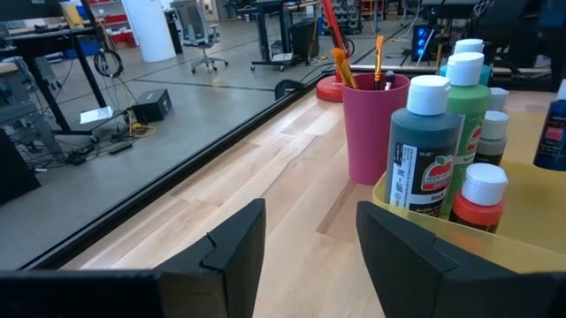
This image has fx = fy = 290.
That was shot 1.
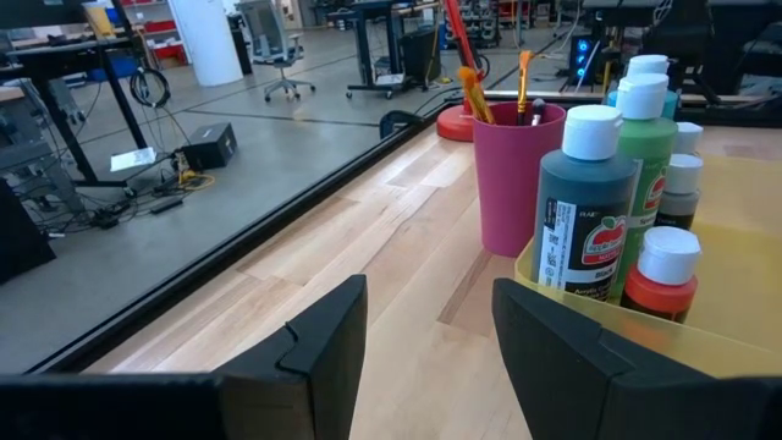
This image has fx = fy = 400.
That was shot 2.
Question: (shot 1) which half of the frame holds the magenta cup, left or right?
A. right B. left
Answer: A

